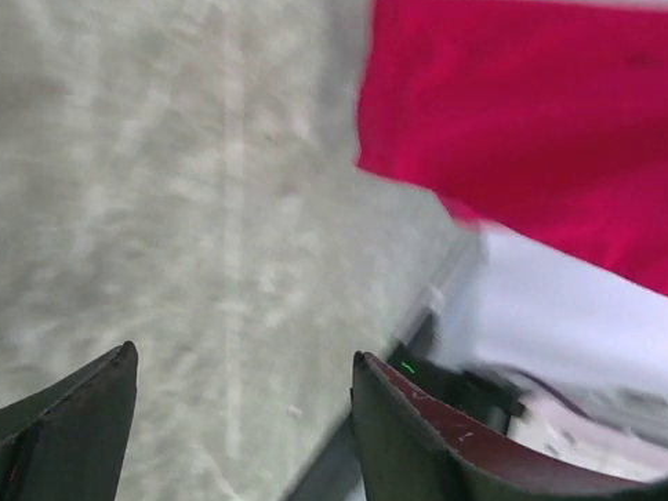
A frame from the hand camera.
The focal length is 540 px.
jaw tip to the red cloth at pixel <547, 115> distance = 24.3 centimetres
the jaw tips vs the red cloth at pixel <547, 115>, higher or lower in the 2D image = lower
